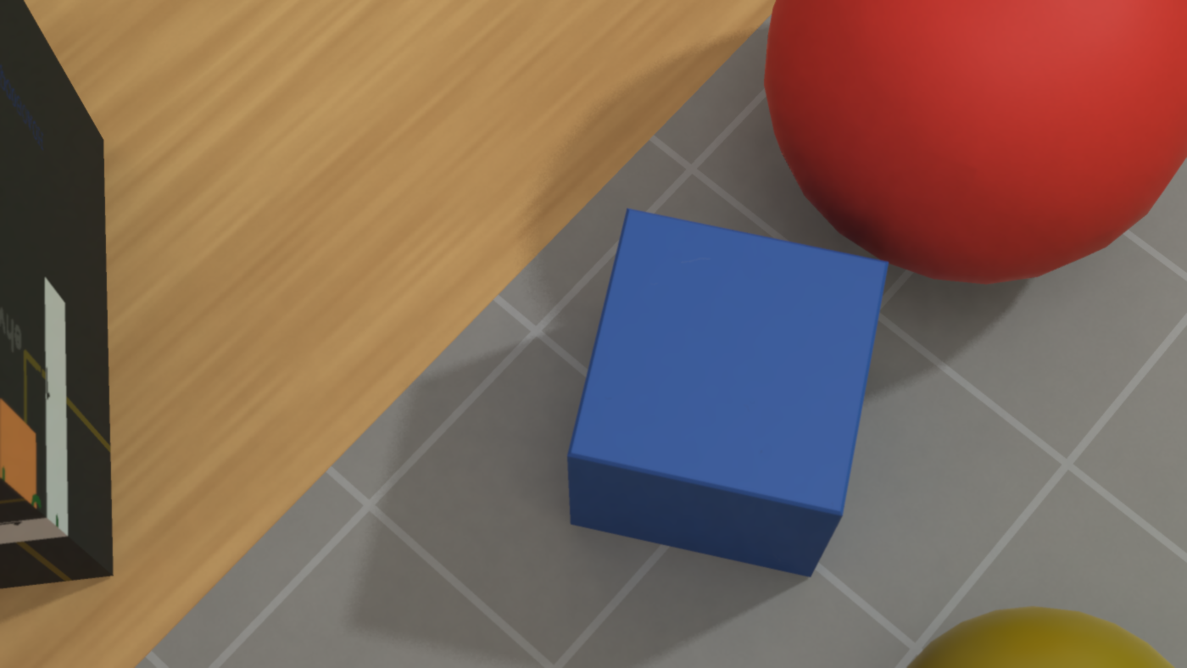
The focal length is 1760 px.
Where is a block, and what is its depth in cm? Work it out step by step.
Pixel: (724, 392)
Edges: (589, 365), (859, 421)
Apparent span = sqrt((859 - 589)**2 + (421 - 365)**2) = 276 px
Physical span ~ 4.6 cm
Depth = focal length * physical span / apparent span = 1760 * 4.6 / 276 = 29.3 cm
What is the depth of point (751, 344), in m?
0.298
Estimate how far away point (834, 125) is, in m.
0.305
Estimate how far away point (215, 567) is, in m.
0.332
